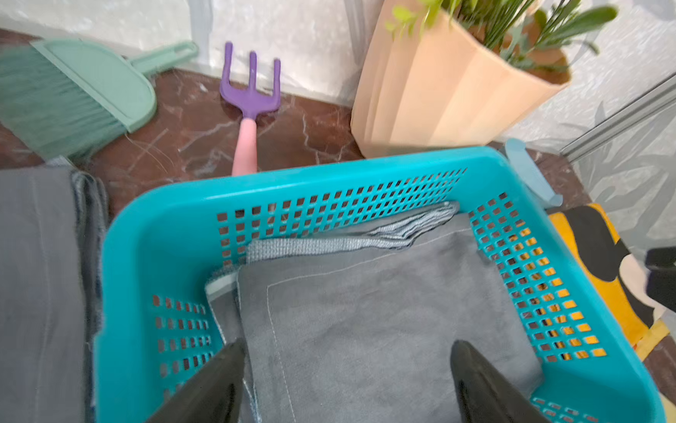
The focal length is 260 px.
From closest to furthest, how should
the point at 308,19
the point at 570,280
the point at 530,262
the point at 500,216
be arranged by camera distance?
the point at 570,280
the point at 530,262
the point at 500,216
the point at 308,19

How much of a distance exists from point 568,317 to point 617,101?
542mm

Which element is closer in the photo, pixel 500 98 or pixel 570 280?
pixel 500 98

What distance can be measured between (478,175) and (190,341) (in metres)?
0.301

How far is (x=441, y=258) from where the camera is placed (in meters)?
0.293

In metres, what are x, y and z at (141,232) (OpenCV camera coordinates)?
(-0.097, 0.010, 0.132)

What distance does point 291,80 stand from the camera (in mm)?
385

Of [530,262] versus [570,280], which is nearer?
[570,280]

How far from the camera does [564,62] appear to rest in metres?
0.257

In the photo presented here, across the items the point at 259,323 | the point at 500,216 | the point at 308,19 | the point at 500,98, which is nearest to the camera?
the point at 259,323

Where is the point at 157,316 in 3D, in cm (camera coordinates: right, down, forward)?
(-9.0, 4.9, 13.3)

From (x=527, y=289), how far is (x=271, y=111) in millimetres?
354

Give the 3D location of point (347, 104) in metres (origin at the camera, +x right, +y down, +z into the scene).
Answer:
(0.016, -0.160, 0.411)

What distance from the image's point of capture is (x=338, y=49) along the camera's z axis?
359 millimetres

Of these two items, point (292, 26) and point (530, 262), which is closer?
point (530, 262)

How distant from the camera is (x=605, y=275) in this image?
0.422m

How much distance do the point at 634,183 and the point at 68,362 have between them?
35.02 inches

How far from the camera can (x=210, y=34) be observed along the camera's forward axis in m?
0.325

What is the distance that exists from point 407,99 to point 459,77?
5.3cm

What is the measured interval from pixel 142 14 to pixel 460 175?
39.7 cm

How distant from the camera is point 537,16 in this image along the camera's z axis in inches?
11.06

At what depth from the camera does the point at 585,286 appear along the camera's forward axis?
0.239 metres

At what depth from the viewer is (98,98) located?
0.254m
